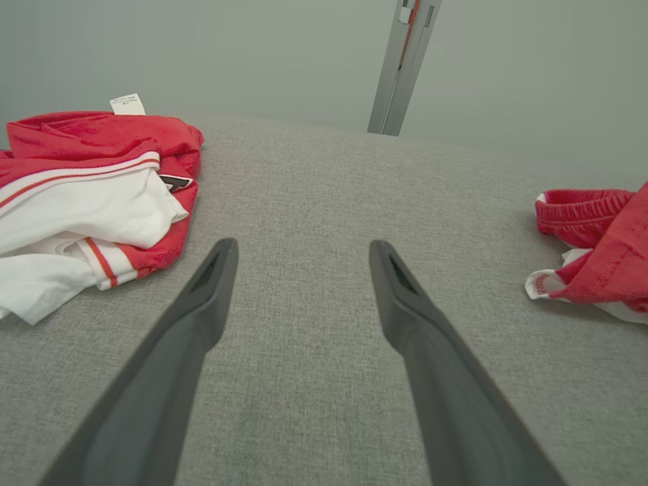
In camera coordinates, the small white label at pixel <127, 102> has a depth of 0.274 metres.
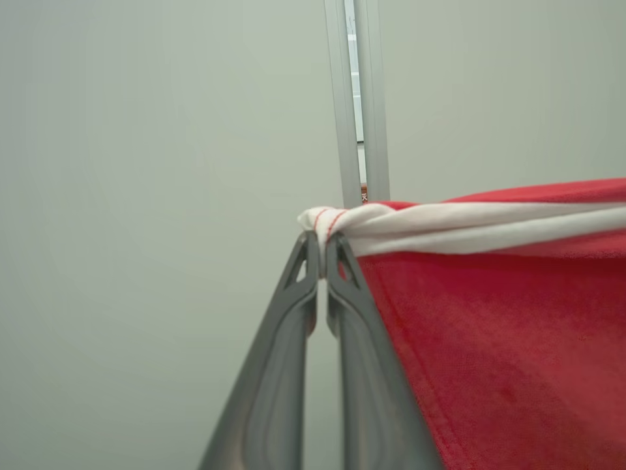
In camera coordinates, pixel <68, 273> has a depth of 0.509 metres.
